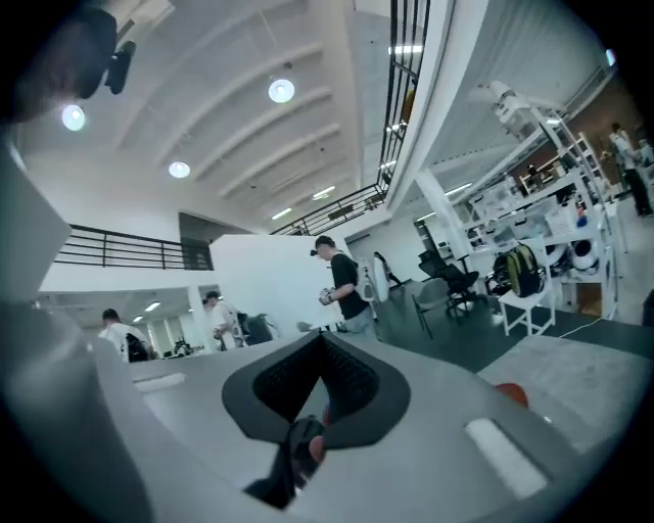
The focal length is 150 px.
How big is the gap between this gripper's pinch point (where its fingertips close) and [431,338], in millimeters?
2278

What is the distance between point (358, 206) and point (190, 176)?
5.738 m

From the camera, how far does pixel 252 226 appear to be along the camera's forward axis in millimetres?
6698

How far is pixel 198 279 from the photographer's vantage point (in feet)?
11.248

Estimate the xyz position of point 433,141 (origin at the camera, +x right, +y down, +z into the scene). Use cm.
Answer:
(141.4, -148.7, 146.3)

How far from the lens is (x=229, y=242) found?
3851mm

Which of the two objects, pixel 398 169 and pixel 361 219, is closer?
pixel 398 169

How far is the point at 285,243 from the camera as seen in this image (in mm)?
3520

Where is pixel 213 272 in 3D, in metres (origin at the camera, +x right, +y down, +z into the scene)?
(-3.216, 0.448, 3.929)

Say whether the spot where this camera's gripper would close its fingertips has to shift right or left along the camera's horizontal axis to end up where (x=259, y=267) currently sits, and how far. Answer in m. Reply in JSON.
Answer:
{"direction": "left", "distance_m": 1.577}

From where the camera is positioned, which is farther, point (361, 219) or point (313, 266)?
point (361, 219)

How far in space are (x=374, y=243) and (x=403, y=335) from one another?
347.9 cm

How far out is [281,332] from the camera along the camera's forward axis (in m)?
3.413

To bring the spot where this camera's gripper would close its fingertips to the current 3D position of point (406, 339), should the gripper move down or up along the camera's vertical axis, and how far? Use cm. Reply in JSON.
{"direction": "down", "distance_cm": 112.5}

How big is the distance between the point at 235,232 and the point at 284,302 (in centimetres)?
450.1

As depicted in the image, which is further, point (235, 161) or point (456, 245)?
point (235, 161)

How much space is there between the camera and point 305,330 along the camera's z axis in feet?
7.120

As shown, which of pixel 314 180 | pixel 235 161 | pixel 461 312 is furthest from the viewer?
pixel 314 180

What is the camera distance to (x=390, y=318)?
2862 mm

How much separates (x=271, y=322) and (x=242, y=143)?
202.73 inches

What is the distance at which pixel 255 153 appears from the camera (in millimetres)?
4267

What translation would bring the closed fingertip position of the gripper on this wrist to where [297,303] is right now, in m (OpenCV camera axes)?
(-0.578, 1.007, 3.264)

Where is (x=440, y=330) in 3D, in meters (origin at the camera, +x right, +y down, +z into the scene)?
(1.571, 0.990, 1.671)

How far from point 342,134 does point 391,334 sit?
5.870 m

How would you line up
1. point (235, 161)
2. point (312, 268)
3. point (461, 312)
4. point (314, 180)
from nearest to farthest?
point (461, 312), point (312, 268), point (235, 161), point (314, 180)

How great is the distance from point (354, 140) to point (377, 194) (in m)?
1.865

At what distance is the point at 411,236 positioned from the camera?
480.6 centimetres
